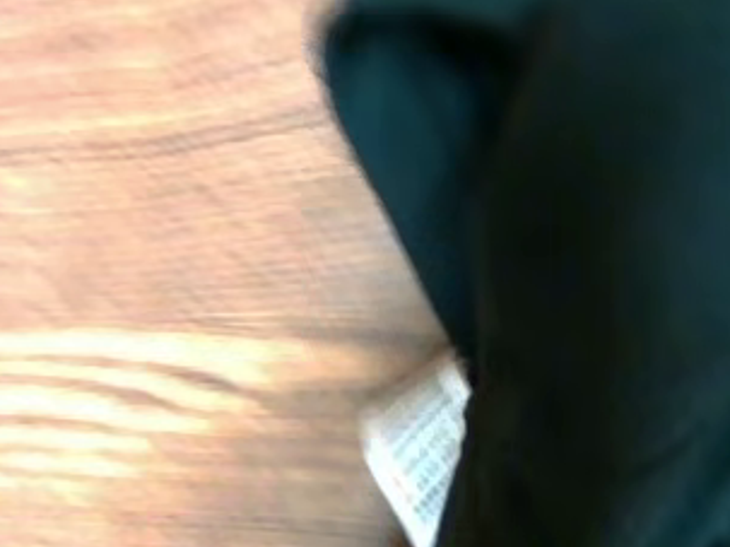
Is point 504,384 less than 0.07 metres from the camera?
no

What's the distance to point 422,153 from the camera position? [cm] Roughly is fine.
15 centimetres

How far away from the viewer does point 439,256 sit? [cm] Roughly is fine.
15 centimetres

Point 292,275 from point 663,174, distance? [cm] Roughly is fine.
7 centimetres

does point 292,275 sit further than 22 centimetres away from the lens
no

